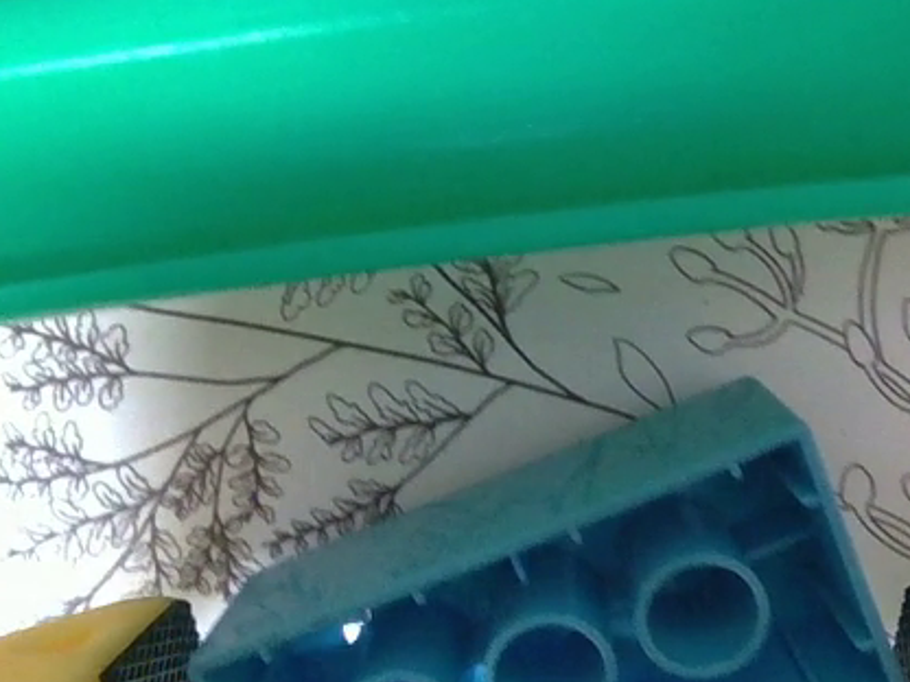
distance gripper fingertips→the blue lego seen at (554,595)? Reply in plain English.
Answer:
That's about 1.2 centimeters.
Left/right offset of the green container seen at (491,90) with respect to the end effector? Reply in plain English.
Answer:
0.4 centimeters to the left, approximately.
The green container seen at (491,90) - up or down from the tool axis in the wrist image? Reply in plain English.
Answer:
The answer is up.
